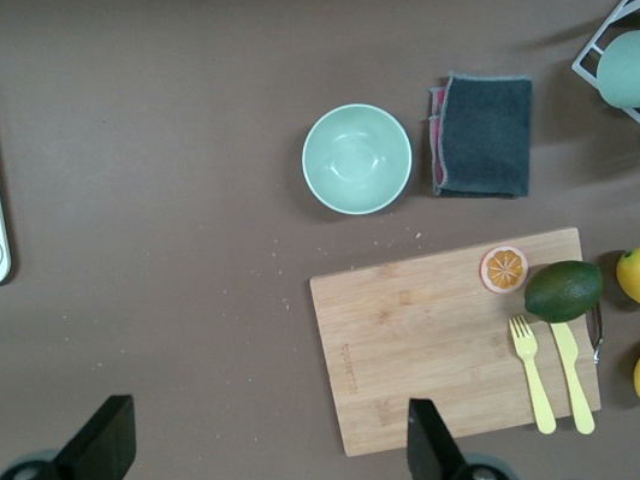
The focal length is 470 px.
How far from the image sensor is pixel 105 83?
21.64 inches

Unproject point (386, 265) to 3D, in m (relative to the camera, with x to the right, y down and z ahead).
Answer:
(0.080, 0.031, 0.566)

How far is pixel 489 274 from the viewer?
563 mm

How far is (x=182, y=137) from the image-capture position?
55.8 cm

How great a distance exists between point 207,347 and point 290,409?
0.13 m

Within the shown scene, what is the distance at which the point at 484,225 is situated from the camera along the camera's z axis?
1.880ft

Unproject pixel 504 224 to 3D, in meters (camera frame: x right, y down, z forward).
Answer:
(0.224, -0.019, 0.573)

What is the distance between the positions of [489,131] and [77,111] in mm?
491

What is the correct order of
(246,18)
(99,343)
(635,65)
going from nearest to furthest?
1. (635,65)
2. (246,18)
3. (99,343)

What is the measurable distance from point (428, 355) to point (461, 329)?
51 millimetres

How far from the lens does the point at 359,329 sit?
1.881ft

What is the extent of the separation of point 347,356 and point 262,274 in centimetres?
14.5

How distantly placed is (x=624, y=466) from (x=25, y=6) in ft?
3.09

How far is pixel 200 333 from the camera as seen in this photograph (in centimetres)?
58.7

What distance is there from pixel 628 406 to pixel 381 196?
423 millimetres

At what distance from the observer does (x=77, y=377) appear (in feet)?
1.94

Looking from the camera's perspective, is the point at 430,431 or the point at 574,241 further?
the point at 574,241

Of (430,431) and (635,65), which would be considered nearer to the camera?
(430,431)

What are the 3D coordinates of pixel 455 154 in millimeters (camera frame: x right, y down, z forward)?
(155, -98, 539)

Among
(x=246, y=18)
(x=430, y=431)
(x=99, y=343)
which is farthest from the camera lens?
(x=99, y=343)

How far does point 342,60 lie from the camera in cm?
55.0

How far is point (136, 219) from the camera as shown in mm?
569

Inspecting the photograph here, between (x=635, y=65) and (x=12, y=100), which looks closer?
(x=635, y=65)
